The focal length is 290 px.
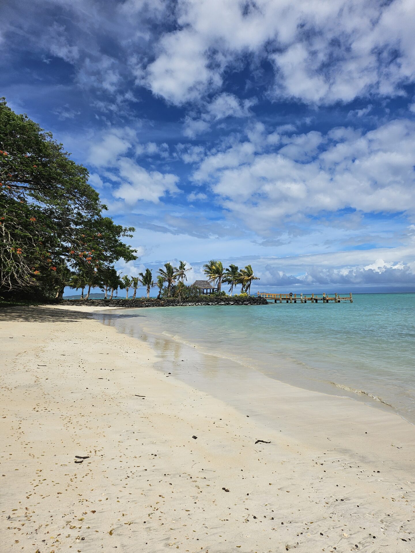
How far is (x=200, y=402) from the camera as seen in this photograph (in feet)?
19.1

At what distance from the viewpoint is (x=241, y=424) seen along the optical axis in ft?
15.9

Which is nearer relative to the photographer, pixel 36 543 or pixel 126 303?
pixel 36 543

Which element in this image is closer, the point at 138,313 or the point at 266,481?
the point at 266,481

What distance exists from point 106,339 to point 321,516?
12192 millimetres

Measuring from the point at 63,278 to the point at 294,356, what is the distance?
1891 centimetres

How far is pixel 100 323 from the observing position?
21703 mm

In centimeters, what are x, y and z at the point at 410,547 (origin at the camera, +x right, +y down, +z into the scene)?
(166, 222, 241)

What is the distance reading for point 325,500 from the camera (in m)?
2.97

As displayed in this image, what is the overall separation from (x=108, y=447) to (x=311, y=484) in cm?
242

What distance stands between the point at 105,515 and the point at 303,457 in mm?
2565

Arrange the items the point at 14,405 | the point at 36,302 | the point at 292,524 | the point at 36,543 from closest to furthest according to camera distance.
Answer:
the point at 36,543 → the point at 292,524 → the point at 14,405 → the point at 36,302

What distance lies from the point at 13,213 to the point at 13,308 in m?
8.39

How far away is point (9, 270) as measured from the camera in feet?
52.1

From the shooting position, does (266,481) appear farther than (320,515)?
Yes

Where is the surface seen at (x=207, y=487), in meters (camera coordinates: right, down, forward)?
(0.00, 2.18, 3.05)

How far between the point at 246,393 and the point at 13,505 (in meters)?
4.89

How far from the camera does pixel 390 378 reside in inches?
339

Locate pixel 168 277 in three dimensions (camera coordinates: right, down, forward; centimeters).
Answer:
(-931, 17, 7031)

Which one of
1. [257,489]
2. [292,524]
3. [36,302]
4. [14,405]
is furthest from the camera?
[36,302]

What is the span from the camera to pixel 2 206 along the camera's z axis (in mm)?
16844

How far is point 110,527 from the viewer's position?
93.7 inches

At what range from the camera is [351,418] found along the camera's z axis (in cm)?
548
